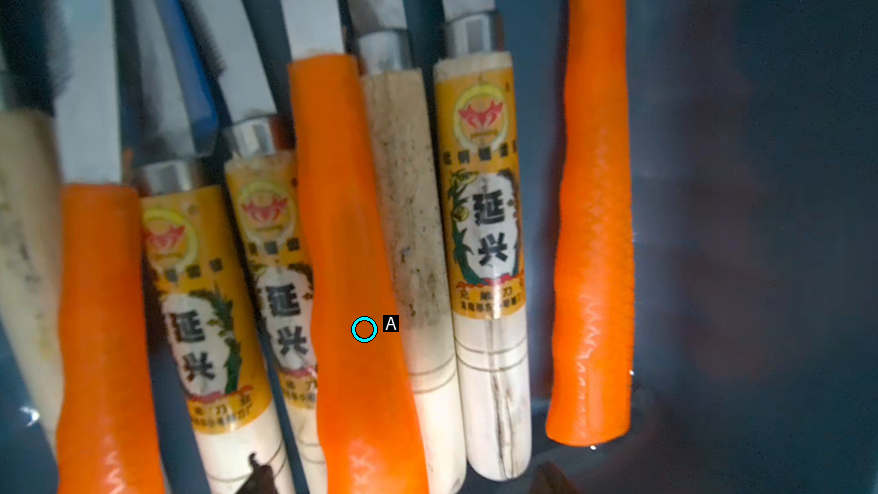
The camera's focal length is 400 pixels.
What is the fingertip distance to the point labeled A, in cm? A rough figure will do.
about 4 cm
